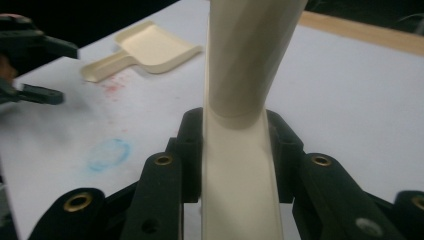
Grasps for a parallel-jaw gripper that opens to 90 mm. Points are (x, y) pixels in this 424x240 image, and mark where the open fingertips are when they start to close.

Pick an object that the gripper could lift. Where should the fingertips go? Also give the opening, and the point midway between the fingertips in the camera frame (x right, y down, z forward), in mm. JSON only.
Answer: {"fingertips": [[136, 74], [146, 60]], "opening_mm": 38, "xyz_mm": [-118, -88, 366]}

